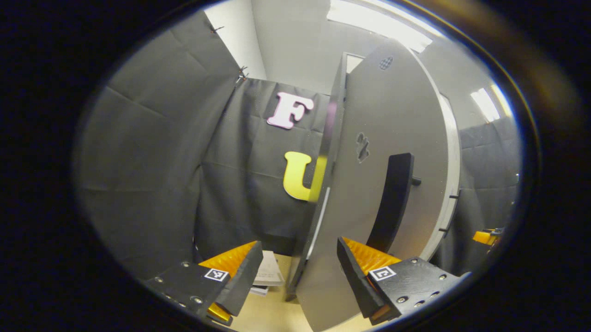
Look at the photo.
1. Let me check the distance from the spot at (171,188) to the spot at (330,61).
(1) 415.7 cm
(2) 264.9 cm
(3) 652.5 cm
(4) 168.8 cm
(2) 264.9 cm
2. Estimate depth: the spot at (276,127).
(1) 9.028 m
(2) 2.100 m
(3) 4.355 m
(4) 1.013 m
(4) 1.013 m
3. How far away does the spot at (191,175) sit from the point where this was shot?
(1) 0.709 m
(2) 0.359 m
(1) 0.709 m
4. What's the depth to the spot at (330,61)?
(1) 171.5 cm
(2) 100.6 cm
(1) 171.5 cm
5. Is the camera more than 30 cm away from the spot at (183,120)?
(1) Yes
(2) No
(1) Yes
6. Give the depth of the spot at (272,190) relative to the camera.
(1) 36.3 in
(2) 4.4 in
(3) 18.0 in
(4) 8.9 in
(1) 36.3 in
